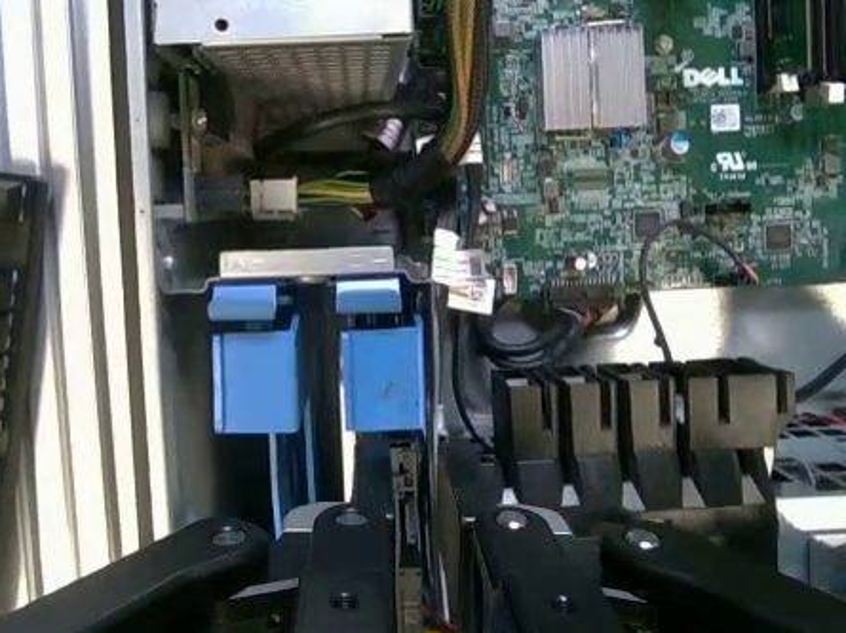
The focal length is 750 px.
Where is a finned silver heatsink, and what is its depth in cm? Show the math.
Pixel: (594, 65)
Edges: (591, 26), (595, 130)
Size in pixels = √((595 - 591)² + (130 - 26)²) = 104 px
Real size ≈ 4.4 cm
Distance = focal length · real size / size in pixels = 750 · 4.4 / 104 = 31.7 cm
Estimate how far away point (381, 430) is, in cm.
19.8
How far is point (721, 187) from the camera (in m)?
0.329
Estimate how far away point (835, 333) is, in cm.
34.3
